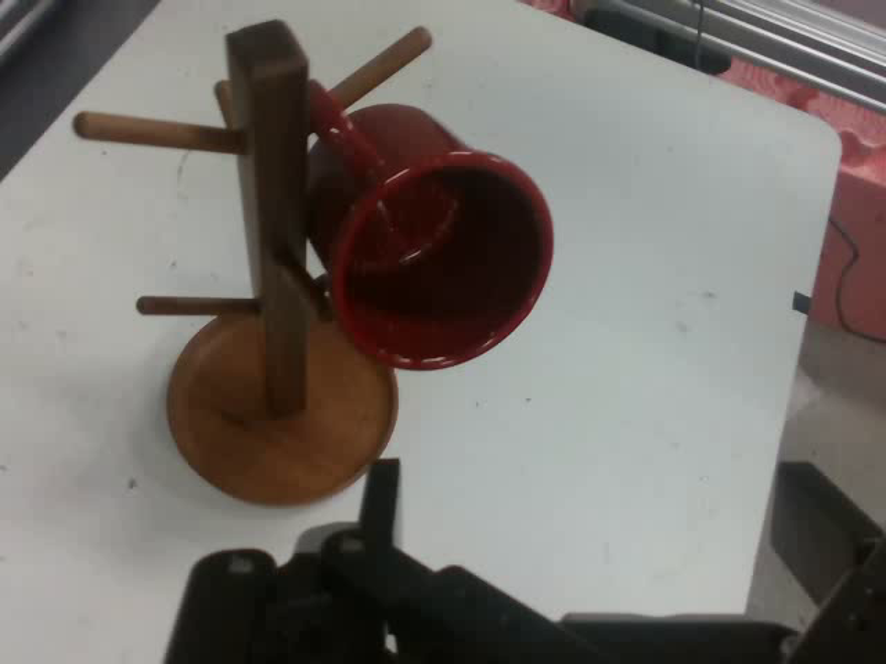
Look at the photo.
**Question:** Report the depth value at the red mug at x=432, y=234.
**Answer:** 430 mm.

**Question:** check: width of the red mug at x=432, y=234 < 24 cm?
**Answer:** Yes.

